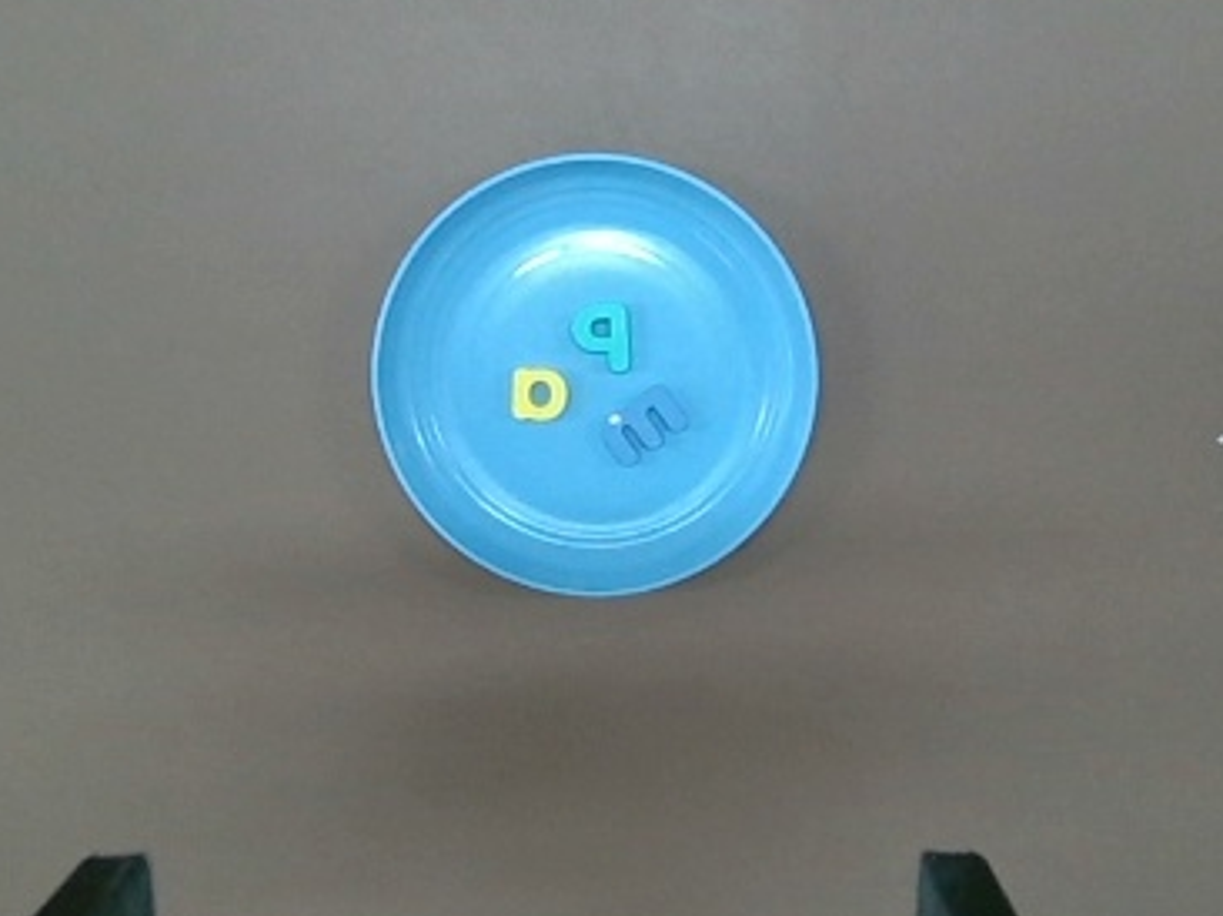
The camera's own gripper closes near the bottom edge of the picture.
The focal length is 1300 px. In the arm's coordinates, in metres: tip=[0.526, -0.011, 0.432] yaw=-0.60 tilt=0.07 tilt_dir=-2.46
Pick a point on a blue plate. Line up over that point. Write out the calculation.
Blue plate: at (593, 335)
Where the gripper would land: (618, 385)
Offset right in the picture ~ -0.012 m
Offset up in the picture ~ 0.022 m
Picture right, in the arm's axes = (cos(yaw), sin(yaw)) = (cos(-0.60), sin(-0.60)) = (0.825, -0.565)
Picture up, in the arm's axes = (-sin(yaw), cos(yaw)) = (0.565, 0.825)
Move = offset right * picture right + offset up * picture up = -0.012 * (0.825, -0.565) + 0.022 * (0.565, 0.825) = (0.003, 0.025) m
Target = tip + move = (0.526, -0.011) + (0.003, 0.025) = (0.529, 0.014) m
Distance to move = sqrt(0.003**2 + 0.025**2) = 0.025 m
Lined up to begin with (within 0.02 m)? 0.025 >= 0.02, so no
